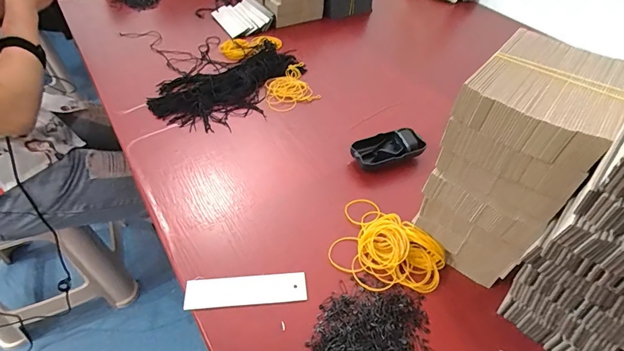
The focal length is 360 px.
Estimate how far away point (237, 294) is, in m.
0.379
